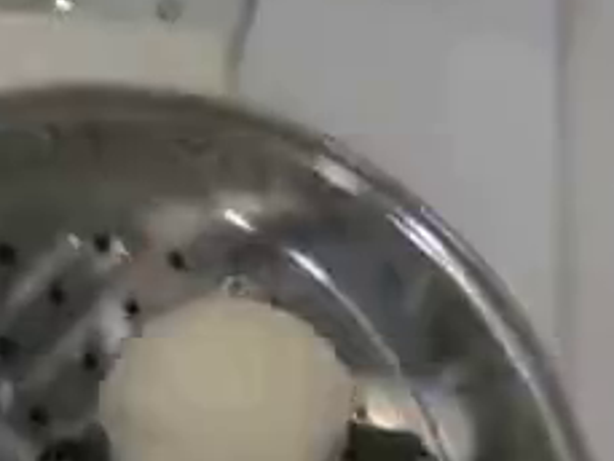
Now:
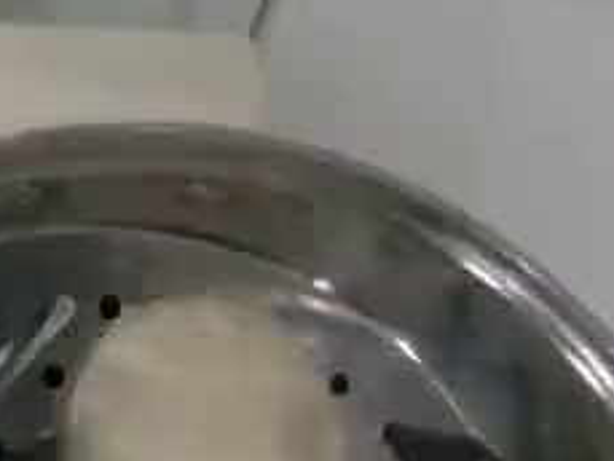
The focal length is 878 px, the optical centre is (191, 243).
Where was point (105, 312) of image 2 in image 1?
[99, 246]
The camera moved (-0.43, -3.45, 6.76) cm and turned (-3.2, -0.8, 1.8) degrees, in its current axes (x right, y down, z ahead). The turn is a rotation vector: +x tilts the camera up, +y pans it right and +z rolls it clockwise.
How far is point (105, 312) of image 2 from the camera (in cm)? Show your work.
Match in image 1: (99, 246)
Lens distortion: small
Without the rotation = (99, 246) rotated by (3.2, 0.8, -1.8) degrees = (111, 200)
Disparity in y = 200 − 312 = -112 px
Pixels from centre = 200 − 243 = -43 px
Depth = (focal length × move down − pixels from centre × move ahead) / disparity = (878 × (-3.45) − (-43) × 6.76) / (-112) = (-3029.1 − (-290.68)) / (-112) = -2738.42 / (-112) = 24.5 cm
